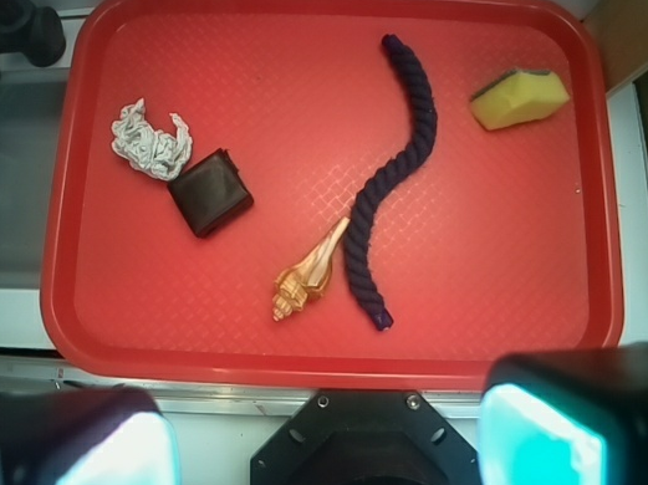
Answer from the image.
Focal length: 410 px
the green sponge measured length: 7.0 cm
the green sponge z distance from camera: 28.6 cm
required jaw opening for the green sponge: 4.0 cm
